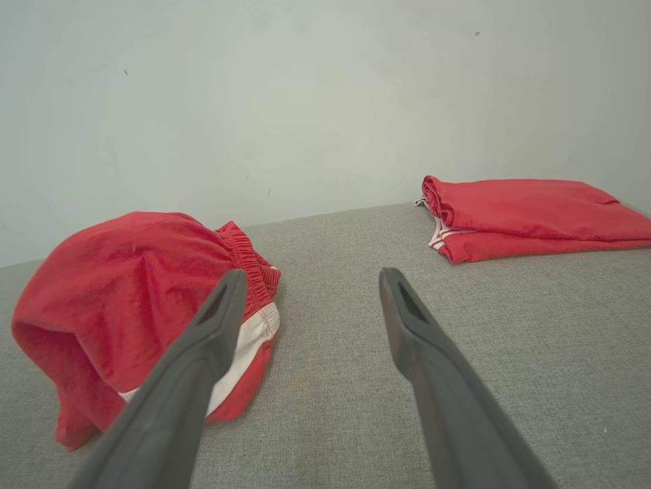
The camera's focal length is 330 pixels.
Question: How far from the camera would you say the spot at [449, 233] is? Answer in cm. No need to be exact.
Answer: 32 centimetres

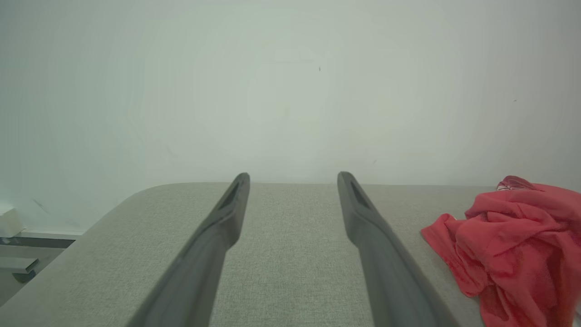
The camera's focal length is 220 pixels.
Question: How far from the camera would you say the spot at [91, 53] is? Answer in cm. No need to be exact.
Answer: 51 centimetres

